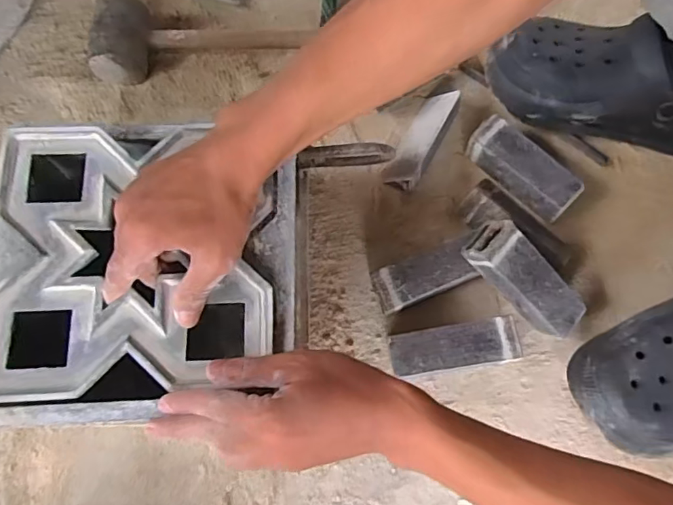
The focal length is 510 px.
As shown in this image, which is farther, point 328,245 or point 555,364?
point 328,245

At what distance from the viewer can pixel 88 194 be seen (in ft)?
1.29

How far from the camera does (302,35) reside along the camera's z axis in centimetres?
57.0

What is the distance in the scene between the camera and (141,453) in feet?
1.57

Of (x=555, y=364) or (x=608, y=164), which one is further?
(x=608, y=164)

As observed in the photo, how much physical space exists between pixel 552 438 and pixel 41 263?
44.2 cm

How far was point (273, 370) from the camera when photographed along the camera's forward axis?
0.34 m

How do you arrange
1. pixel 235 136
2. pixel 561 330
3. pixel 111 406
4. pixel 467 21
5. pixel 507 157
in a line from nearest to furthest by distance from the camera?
pixel 467 21, pixel 235 136, pixel 111 406, pixel 561 330, pixel 507 157

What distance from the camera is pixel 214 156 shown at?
1.080ft

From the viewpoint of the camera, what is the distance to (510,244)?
42.5 centimetres

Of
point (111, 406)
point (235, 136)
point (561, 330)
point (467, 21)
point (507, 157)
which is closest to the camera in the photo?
point (467, 21)

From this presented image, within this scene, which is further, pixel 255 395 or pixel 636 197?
pixel 636 197

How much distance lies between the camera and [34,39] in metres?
0.61

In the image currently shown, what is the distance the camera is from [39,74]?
59.3 centimetres

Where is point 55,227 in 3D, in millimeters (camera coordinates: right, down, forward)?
(-203, -18, 387)

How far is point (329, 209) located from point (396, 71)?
0.24 metres

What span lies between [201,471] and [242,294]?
0.20 meters

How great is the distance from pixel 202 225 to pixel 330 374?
0.12 metres

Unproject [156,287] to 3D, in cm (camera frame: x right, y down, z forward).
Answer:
(-12.7, 2.5, 37.2)

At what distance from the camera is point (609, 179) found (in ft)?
1.74

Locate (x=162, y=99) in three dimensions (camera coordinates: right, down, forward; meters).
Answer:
(-0.191, -0.168, 0.580)

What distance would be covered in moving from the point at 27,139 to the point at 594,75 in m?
0.50

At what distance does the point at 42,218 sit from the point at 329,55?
0.798ft
